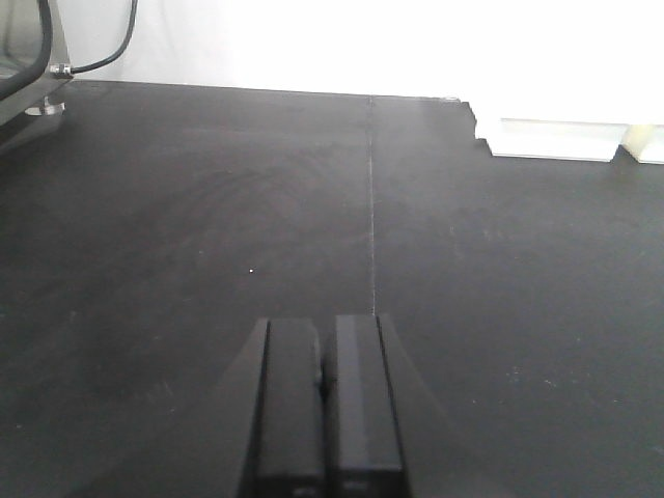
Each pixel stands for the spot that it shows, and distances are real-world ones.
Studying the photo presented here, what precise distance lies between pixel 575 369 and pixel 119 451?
0.262m

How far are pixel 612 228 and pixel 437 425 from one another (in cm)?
44.8

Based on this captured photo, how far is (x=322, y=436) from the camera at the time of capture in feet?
0.263

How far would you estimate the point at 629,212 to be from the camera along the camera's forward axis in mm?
482

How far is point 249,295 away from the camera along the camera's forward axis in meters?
0.366

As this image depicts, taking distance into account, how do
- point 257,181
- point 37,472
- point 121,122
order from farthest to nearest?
1. point 121,122
2. point 257,181
3. point 37,472

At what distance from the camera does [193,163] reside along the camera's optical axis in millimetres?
547

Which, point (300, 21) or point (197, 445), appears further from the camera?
point (300, 21)

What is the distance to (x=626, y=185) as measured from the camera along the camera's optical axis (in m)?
0.528

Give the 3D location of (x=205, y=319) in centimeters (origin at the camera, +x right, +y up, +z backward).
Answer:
(-7.8, -6.2, -34.5)

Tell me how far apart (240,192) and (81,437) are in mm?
274

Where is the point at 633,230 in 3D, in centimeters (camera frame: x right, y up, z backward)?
(27.3, -0.4, -45.5)

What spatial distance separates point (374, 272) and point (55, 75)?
506 mm

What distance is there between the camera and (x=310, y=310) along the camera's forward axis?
35.3 cm

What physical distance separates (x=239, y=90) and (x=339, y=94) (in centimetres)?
14.9

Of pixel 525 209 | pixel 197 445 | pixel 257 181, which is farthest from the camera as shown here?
pixel 257 181

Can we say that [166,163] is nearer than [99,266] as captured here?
No

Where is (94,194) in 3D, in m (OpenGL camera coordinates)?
(-0.214, 0.030, -0.486)

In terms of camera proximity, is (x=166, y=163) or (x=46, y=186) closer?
(x=46, y=186)

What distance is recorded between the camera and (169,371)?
0.305m

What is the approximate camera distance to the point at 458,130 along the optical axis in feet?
2.097

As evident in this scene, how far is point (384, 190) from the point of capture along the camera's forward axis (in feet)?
1.650

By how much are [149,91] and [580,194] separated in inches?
22.64
